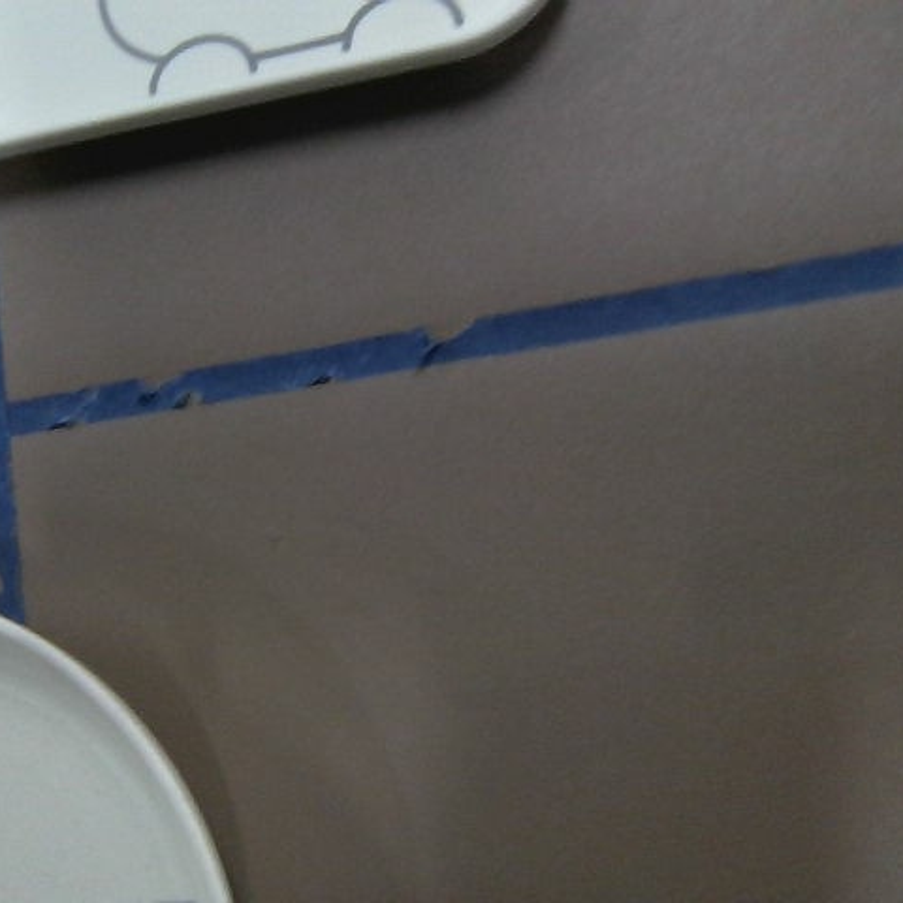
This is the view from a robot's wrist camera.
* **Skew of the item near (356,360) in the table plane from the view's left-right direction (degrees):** 8
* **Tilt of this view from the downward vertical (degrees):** 9
